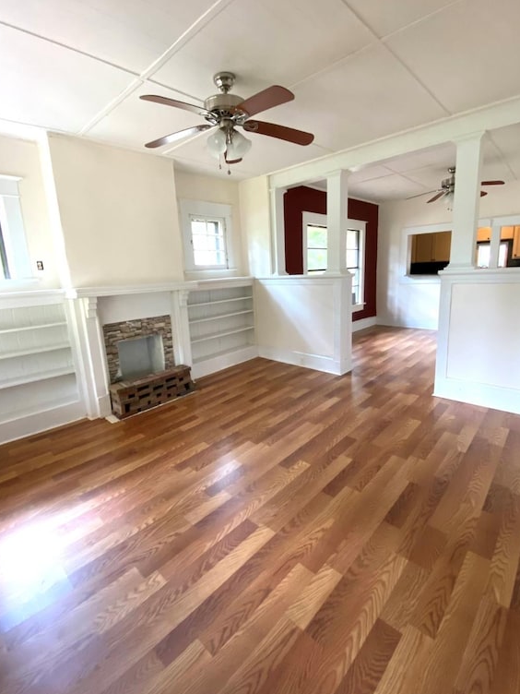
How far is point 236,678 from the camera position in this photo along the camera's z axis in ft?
3.96

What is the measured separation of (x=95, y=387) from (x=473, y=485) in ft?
10.9

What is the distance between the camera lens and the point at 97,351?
3.27 metres

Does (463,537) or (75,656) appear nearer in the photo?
(75,656)

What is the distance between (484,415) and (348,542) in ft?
6.73

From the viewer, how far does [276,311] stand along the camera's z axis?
475 centimetres

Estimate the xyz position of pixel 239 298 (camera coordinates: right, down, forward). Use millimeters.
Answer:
(-315, -750, 4830)

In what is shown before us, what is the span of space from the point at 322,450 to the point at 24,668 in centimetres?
192

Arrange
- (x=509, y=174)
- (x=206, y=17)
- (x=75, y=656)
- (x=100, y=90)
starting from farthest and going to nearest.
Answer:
(x=509, y=174) > (x=100, y=90) > (x=206, y=17) > (x=75, y=656)

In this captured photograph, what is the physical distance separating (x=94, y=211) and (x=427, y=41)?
2971 mm

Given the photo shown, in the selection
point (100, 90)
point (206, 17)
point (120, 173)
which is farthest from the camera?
point (120, 173)

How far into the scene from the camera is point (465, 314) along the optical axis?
3.11 meters

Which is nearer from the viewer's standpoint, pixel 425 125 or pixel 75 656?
pixel 75 656

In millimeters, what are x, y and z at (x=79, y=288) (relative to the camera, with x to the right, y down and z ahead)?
(-1711, -565, 3012)

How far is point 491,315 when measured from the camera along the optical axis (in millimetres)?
2970

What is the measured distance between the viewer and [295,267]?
5151mm

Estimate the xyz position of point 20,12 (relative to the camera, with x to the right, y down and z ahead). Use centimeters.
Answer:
(-117, -164, 149)

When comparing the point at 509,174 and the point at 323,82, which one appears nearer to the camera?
the point at 323,82

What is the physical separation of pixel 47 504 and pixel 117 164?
10.2ft

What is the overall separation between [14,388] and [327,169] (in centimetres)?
412

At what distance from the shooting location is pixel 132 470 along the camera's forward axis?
244 centimetres

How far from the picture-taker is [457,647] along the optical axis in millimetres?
1262

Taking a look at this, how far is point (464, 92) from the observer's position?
94.0 inches
